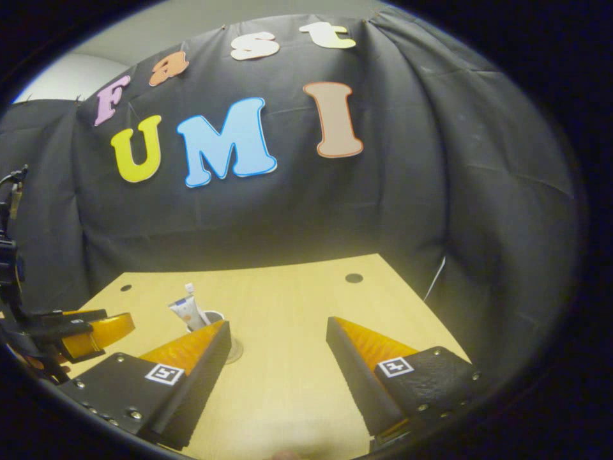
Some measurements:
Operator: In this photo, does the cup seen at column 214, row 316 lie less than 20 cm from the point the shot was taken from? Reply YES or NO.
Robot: NO
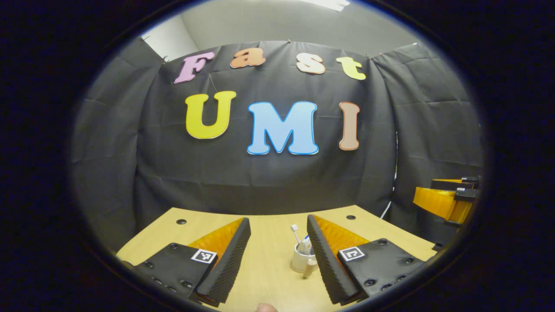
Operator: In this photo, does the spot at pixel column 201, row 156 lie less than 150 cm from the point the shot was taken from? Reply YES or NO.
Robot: YES
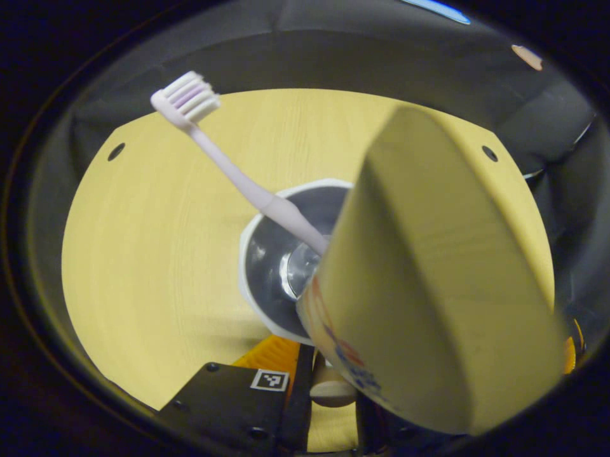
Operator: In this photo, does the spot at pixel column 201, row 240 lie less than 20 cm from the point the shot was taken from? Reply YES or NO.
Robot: NO
